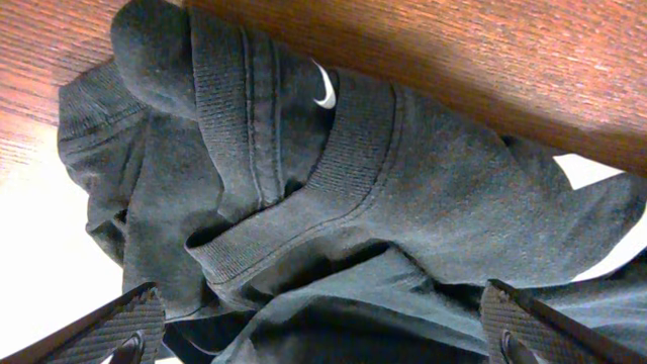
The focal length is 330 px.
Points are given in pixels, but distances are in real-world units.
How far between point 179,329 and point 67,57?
0.491 ft

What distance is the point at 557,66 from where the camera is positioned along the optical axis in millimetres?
130

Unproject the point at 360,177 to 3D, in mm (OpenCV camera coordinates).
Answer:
(12, -2, 113)

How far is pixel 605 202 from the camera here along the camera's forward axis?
0.141 metres

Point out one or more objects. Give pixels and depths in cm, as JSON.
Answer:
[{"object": "ribbed collar", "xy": [302, 202], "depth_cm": 11.9}, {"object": "small white logo", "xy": [329, 99], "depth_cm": 10.9}]

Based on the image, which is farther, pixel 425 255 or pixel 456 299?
pixel 456 299

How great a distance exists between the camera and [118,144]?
135 millimetres

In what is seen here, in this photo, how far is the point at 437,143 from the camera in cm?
11.6

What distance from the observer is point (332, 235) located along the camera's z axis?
14.0 cm

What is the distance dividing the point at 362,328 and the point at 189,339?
4.00 inches

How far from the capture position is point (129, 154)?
5.44 inches

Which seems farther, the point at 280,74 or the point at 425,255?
the point at 425,255

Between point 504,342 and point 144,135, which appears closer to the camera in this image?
point 504,342

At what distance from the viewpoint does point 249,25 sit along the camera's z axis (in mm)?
125

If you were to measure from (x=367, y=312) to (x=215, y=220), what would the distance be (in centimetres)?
9.9

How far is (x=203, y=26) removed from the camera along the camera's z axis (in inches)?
3.82

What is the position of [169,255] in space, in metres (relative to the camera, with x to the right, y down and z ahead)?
(-0.074, 0.034, 0.155)
